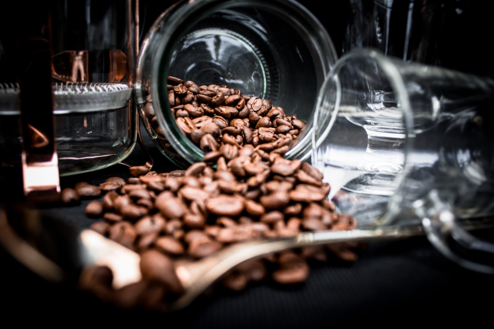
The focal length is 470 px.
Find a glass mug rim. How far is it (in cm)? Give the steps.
Pixel: (405, 108)
Edge pixels: (351, 50), (393, 219)
Apparent size = sqrt((393 - 351)^2 + (219 - 50)^2) = 174 px
Actual size: about 7.3 cm
Distance from the camera = focal length * actual size / apparent size = 470 * 7.3 / 174 = 19.7 cm
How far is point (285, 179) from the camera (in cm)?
24.4
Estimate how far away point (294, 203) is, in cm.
23.1
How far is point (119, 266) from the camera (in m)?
0.184
